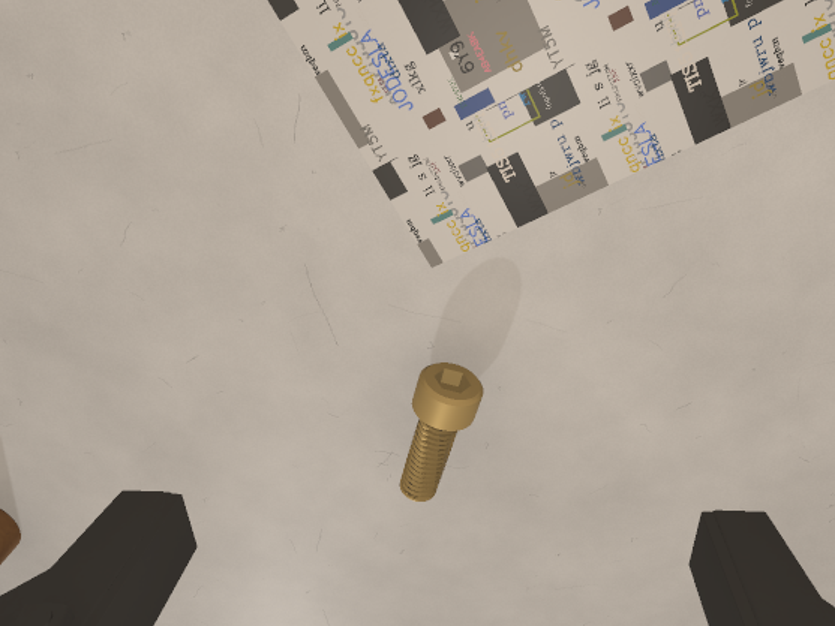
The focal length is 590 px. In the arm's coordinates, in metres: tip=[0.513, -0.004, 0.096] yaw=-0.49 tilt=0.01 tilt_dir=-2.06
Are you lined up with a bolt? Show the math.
Bolt: pixel (438, 424)
Going straight down, the gripper lands at: (470, 268)
Gap right in the picture ≈ -0.010 m
Gap up in the picture ≈ -0.051 m
Picture right, in the arm's axes = (cos(yaw), sin(yaw)) = (cos(-0.49), sin(-0.49)) = (0.882, -0.471)
Picture up, in the arm's axes = (-sin(yaw), cos(yaw)) = (0.471, 0.882)
Move = gap right · picture right + gap up · picture up = -0.010 · (0.882, -0.471) + (-0.051) · (0.471, 0.882) = (-0.033, -0.040) m
Goal = tip + move = (0.513, -0.004) + (-0.033, -0.040) = (0.480, -0.044) m
Length of the move = √((-0.033)² + (-0.040)²) = 0.052 m
Lined up (within 0.02 m)? 0.052 ≥ 0.02, so no
